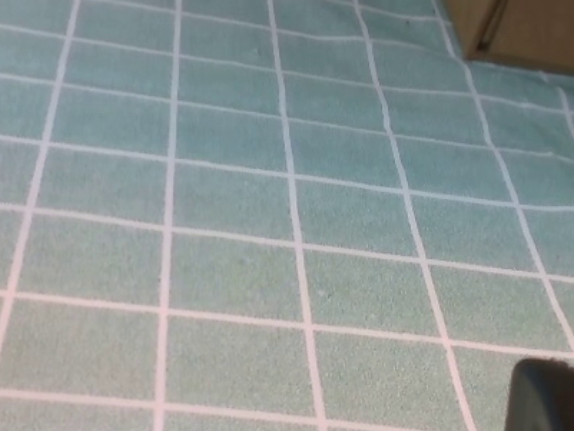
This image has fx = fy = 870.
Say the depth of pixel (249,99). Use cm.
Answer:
It's 37.8 cm away.
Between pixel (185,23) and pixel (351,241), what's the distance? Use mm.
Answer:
The distance is about 155 mm.
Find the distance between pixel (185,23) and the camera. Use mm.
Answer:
414 mm or so.
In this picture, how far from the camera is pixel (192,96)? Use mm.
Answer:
It's about 369 mm away.
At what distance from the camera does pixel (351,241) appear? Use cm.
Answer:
It's about 32.0 cm away.
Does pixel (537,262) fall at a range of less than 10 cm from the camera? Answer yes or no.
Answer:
No
